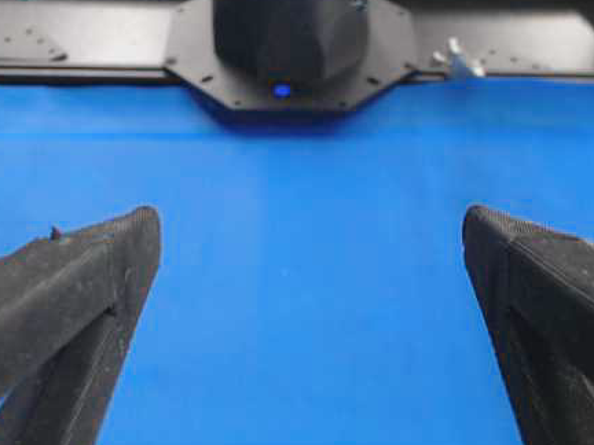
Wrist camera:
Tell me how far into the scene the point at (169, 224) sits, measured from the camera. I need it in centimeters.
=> 57.9 centimeters
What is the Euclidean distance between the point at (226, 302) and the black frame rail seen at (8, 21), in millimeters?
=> 381 millimeters
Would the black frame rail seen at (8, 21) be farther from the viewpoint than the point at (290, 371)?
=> Yes
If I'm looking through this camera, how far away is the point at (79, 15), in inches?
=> 30.2 inches
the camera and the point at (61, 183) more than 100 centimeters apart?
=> No
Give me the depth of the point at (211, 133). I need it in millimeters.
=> 642 millimeters
